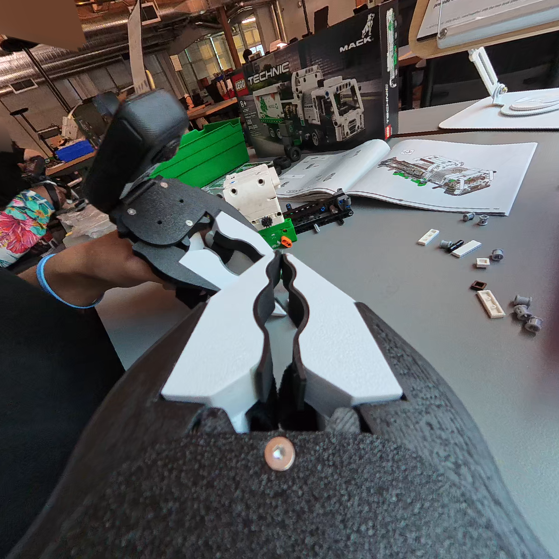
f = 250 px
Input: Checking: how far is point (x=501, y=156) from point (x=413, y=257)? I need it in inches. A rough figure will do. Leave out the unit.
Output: 9
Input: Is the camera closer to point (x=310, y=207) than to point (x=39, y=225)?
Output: yep
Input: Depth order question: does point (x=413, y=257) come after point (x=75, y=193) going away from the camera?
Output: nope
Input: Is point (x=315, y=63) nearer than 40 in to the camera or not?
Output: yep
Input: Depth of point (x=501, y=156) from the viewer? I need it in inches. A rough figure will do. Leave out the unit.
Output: 12
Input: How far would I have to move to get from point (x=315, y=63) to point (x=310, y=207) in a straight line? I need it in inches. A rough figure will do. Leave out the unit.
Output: 13
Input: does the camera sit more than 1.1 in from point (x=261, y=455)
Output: yep
